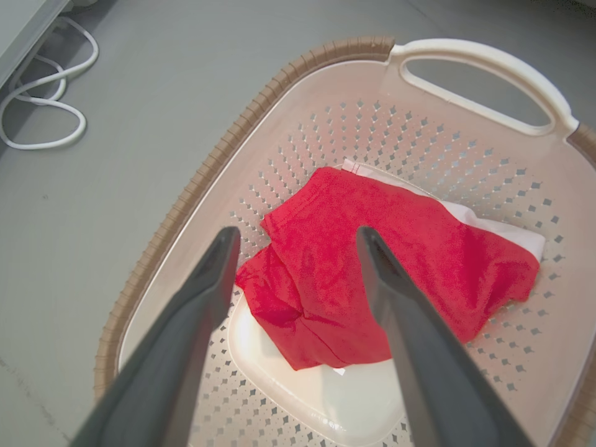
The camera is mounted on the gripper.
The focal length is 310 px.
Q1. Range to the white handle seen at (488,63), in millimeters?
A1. 159 mm

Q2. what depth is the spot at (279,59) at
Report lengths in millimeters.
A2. 381 mm

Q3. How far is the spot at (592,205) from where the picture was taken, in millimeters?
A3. 165 mm

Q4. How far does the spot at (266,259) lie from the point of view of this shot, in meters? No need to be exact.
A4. 0.28 m

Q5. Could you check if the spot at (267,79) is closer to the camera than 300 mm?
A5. no

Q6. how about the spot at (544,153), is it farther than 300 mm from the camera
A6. no

